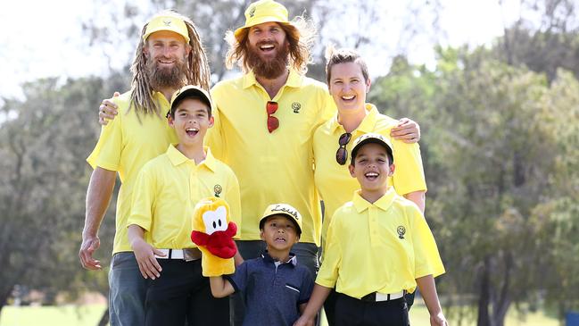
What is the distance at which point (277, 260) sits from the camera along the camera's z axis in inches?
197

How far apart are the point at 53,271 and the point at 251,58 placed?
1937 cm

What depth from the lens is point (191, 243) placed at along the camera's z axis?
490cm

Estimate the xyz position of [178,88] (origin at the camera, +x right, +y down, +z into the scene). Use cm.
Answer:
(-66, -44, 538)

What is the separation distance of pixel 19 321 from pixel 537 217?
16.5 metres

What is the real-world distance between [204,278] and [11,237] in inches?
790

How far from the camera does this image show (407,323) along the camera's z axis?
4.93m

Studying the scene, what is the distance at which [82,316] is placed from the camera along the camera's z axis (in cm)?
2881

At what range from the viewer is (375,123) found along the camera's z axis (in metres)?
5.41

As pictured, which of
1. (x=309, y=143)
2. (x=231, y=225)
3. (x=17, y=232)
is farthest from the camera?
(x=17, y=232)

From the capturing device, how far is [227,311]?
16.3 feet

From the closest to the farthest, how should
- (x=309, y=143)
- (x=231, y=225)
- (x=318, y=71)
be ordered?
(x=231, y=225) < (x=309, y=143) < (x=318, y=71)

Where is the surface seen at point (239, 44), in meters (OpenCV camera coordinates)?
(-0.33, -0.78, 5.96)

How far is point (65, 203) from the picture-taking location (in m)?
23.3

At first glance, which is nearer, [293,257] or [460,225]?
[293,257]

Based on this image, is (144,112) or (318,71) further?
(318,71)

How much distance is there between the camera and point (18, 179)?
23.8 m

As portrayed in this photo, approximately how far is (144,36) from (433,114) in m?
19.7

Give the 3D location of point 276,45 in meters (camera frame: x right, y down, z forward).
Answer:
(-0.08, -0.74, 5.71)

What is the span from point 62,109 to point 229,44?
58.8 feet

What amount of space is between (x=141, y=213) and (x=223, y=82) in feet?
4.22

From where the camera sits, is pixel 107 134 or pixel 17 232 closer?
pixel 107 134

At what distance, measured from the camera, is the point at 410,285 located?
488 centimetres
